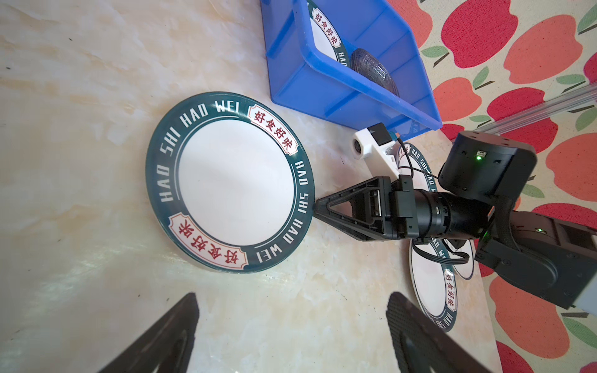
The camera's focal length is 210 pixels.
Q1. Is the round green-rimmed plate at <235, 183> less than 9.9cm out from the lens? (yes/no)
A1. no

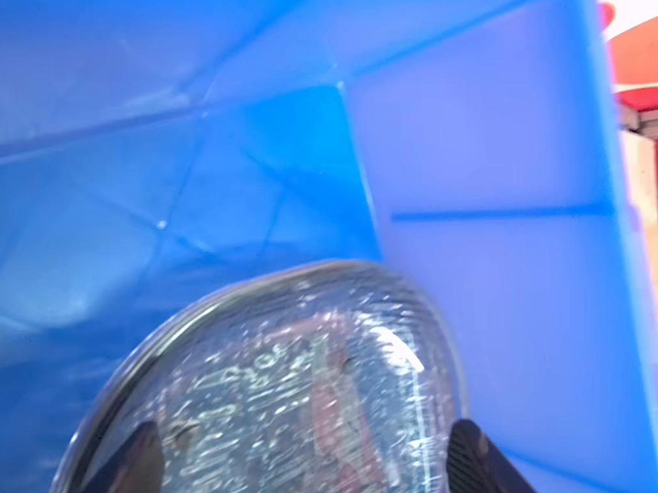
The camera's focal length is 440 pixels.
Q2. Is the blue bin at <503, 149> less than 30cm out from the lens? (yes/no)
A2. yes

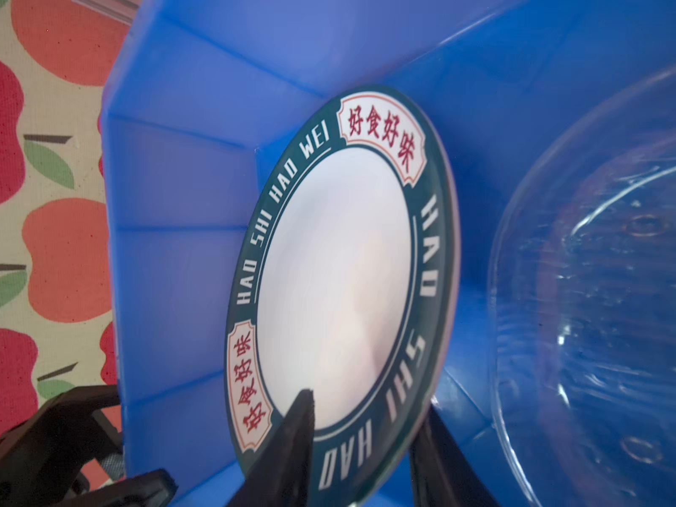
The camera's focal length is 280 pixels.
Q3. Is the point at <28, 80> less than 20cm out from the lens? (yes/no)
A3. no

